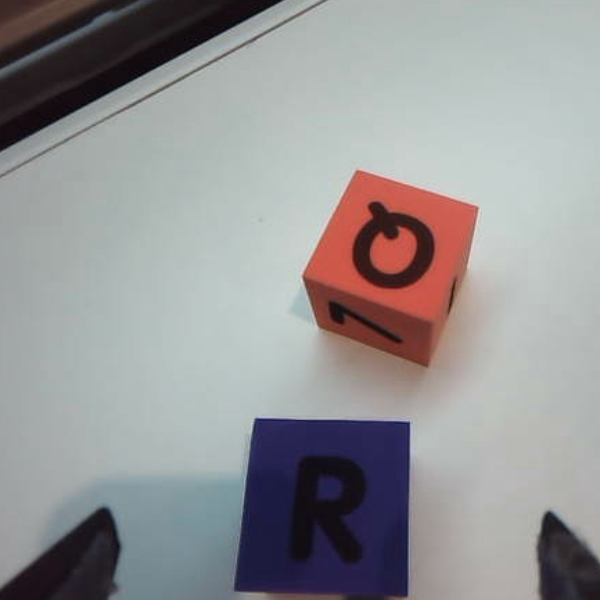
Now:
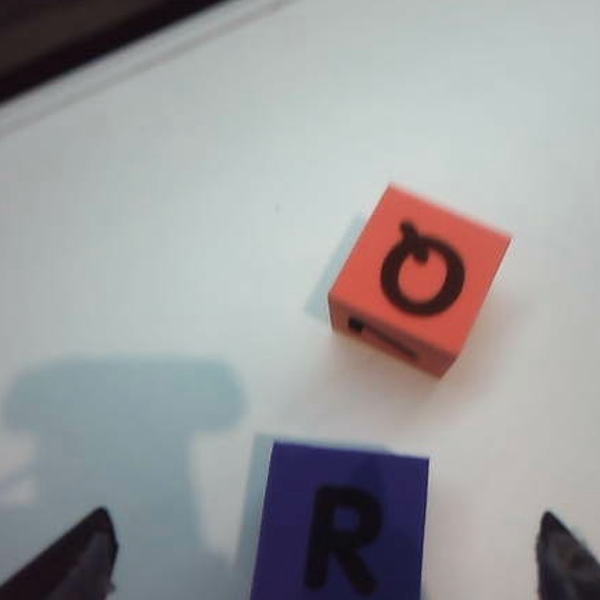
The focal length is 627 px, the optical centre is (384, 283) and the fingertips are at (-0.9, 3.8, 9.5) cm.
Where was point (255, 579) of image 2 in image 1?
[240, 557]
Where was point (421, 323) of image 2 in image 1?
[396, 294]
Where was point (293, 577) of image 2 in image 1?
[278, 550]
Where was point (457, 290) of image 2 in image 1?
[429, 260]
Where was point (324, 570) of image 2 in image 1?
[310, 540]
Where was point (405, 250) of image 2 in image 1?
[375, 228]
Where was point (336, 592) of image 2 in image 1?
[322, 562]
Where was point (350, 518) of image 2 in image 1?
[333, 487]
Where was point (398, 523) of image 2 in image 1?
[381, 487]
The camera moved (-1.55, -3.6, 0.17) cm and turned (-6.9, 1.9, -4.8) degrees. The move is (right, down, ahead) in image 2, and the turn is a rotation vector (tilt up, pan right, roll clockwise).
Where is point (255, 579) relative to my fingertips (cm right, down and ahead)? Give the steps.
Match in image 1: (240, 557)
Lens distortion: small
With the camera's turn undone = (240, 557) rotated by (6.9, -1.9, 4.8) degrees = (206, 460)
Shift in y = 460 − 579 = -119 px
Pixels from centre = 460 − 283 = 177 px
Depth = (focal length × move down − pixels from centre × move ahead) ÷ shift = (627 × (-3.6) − 177 × 0.17) ÷ (-119) = (-2257.2 − 30.09) ÷ (-119) = -2287.29 ÷ (-119) = 19.2 cm
Right of the camera = (x − centre x) × depth ÷ focal length = (255 − 384) × 19.2 ÷ 627 = -4.0 cm
Down from the camera = (y − centre y) × depth ÷ focal length = (579 − 283) × 19.2 ÷ 627 = 9.1 cm
Offset = (right, down, depth) − fingertips = (-4.0, 9.1, 19.2) − (-0.9, 3.8, 9.5) = (-3.1, 5.3, 9.7) cm
Would closing now pinch that exact spot? no
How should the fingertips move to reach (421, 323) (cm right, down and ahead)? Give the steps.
Match in image 1: (396, 294)
Lens distortion: small
With the camera's turn undone = (396, 294) rotated by (6.9, -1.9, 4.8) degrees = (377, 218)
Shift in y = 218 − 323 = -105 px
Pixels from centre = 218 − 283 = -65 px
Depth = (focal length × move down − pixels from centre × move ahead) ÷ shift = (627 × (-3.6) − (-65) × 0.17) ÷ (-105) = (-2257.2 − (-11.05)) ÷ (-105) = -2246.15 ÷ (-105) = 21.4 cm
Right of the camera = (x − centre x) × depth ÷ focal length = (421 − 384) × 21.4 ÷ 627 = 1.3 cm
Down from the camera = (y − centre y) × depth ÷ focal length = (323 − 283) × 21.4 ÷ 627 = 1.4 cm
Offset = (right, down, depth) − fingertips = (1.3, 1.4, 21.4) − (-0.9, 3.8, 9.5) = (2.2, -2.4, 11.9) cm
Would closing now pinch that exact spot? no
